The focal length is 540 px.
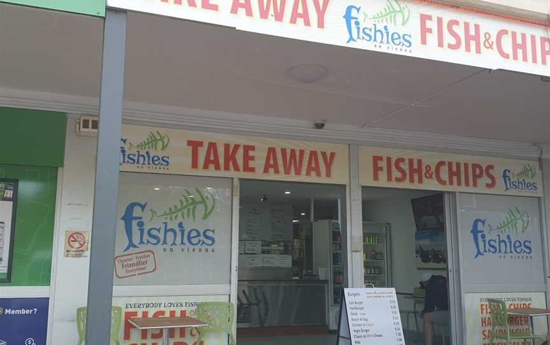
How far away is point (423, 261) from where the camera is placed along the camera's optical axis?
909 cm

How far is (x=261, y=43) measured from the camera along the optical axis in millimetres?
4297

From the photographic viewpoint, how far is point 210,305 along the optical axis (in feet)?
18.4

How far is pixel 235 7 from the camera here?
316cm

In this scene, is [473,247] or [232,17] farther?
[473,247]

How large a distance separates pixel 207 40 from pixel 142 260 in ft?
8.27

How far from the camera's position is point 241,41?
4234mm

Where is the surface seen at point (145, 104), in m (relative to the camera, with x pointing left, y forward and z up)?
(1.37, 5.73, 0.72)

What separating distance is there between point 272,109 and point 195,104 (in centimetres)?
83

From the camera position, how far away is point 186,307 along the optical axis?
5652mm

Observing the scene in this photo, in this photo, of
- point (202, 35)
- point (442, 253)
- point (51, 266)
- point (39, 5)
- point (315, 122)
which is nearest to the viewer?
point (39, 5)

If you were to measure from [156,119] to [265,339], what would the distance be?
4.49 m

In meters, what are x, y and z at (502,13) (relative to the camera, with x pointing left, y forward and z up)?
(-1.56, 3.72, 1.09)

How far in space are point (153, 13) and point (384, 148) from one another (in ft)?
14.0

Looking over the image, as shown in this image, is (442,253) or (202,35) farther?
(442,253)

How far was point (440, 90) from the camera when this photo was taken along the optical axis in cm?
532

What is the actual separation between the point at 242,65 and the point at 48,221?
244 cm

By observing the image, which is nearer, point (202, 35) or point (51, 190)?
point (202, 35)

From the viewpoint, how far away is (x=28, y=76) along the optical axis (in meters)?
4.99

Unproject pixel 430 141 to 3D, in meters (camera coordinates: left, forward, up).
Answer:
(-1.99, 6.94, 0.39)

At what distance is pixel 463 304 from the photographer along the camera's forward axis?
22.0 ft

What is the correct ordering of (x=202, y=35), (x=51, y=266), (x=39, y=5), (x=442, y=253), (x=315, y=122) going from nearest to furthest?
(x=39, y=5) < (x=202, y=35) < (x=51, y=266) < (x=315, y=122) < (x=442, y=253)

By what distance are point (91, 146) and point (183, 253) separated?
4.76 ft
